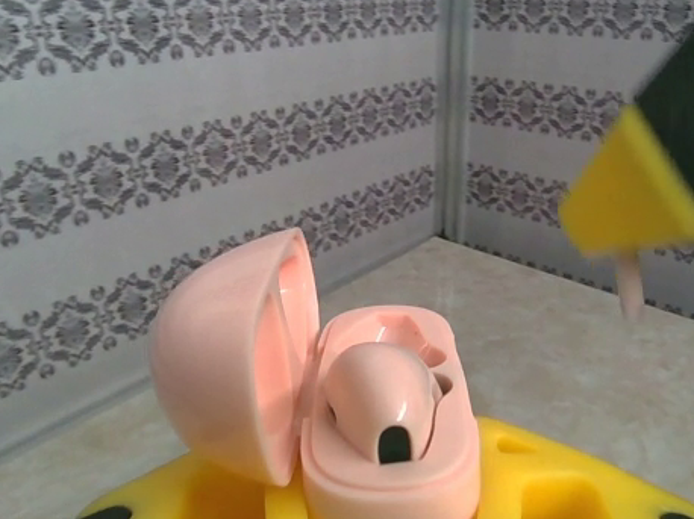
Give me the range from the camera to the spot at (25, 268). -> 53.3 centimetres
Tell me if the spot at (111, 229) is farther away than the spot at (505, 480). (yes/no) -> yes
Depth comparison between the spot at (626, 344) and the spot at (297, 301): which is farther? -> the spot at (626, 344)
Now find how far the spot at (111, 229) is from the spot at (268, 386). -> 55.4 centimetres
